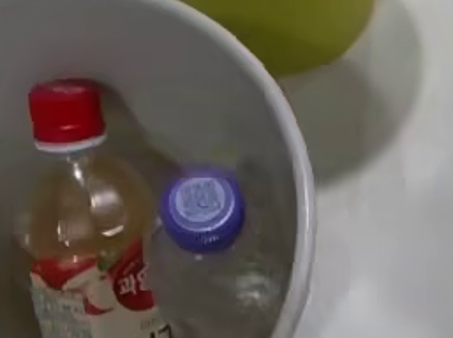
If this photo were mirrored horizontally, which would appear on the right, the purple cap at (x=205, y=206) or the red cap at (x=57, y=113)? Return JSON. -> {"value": "the red cap"}
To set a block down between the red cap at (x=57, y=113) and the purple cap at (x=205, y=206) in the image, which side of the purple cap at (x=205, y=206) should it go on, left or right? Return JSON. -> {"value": "left"}
